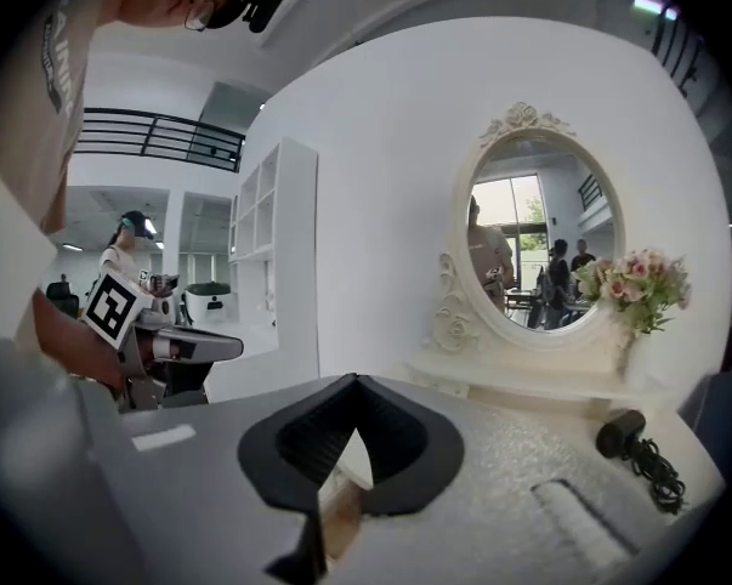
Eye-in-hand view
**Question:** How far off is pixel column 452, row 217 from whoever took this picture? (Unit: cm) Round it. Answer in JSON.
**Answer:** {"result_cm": 51}

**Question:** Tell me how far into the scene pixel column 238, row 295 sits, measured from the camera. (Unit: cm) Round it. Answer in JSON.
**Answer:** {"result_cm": 124}

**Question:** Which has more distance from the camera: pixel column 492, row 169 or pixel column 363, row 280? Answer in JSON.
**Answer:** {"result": "pixel column 363, row 280"}

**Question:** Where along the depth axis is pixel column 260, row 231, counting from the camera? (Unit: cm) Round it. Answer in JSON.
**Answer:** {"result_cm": 98}

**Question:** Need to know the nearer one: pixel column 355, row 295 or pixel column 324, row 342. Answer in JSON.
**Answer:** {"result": "pixel column 355, row 295"}

